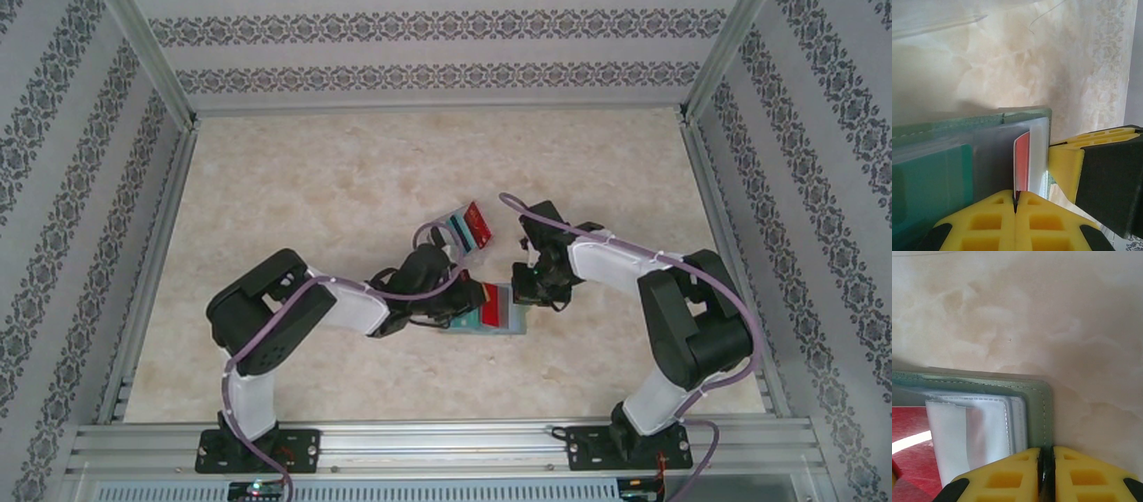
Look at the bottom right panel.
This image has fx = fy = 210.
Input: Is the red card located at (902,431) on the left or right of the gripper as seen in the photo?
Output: left
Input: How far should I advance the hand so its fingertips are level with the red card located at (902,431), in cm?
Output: 1.2 centimeters
